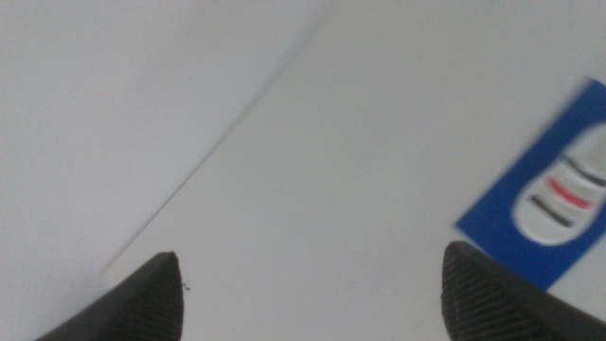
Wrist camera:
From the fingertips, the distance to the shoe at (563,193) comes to 0.34 meters.
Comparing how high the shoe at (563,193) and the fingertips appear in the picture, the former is higher.
